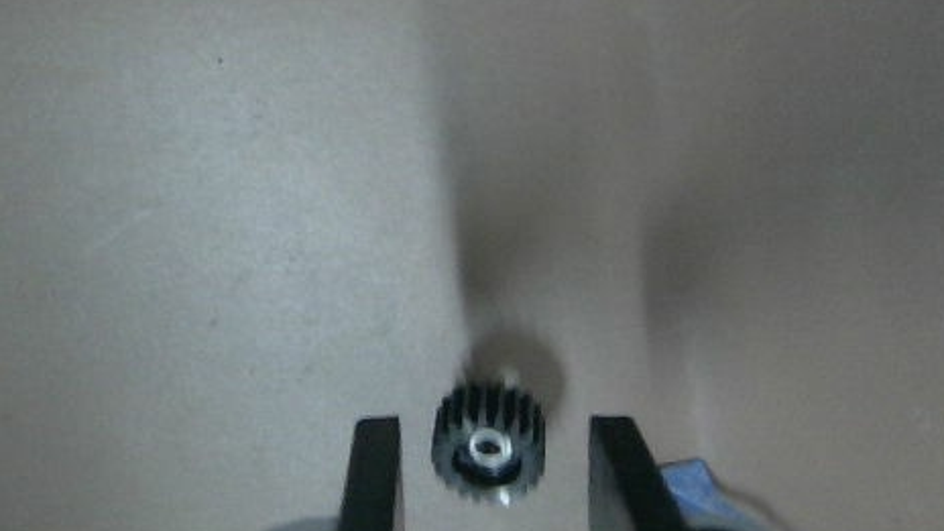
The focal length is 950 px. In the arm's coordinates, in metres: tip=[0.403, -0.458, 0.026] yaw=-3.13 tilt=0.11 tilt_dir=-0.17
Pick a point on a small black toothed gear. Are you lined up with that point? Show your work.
Small black toothed gear: at (489, 430)
Going straight down, the gripper lands at: (497, 421)
Gap right in the image ~ -0.001 m
Gap up in the image ~ -0.001 m
Image right, in the arm's axes = (cos(yaw), sin(yaw)) = (cos(-3.13), sin(-3.13)) = (-1.000, -0.012)
Image up, in the arm's axes = (-sin(yaw), cos(yaw)) = (0.012, -1.000)
Move = gap right * image right + gap up * image up = -0.001 * (-1.000, -0.012) + (-0.001) * (0.012, -1.000) = (0.001, 0.001) m
Target = tip + move = (0.403, -0.458) + (0.001, 0.001) = (0.404, -0.457) m
Length of the move = sqrt(0.001**2 + 0.001**2) = 0.001 m
Lined up (within 0.02 m)? 0.001 < 0.02, so yes
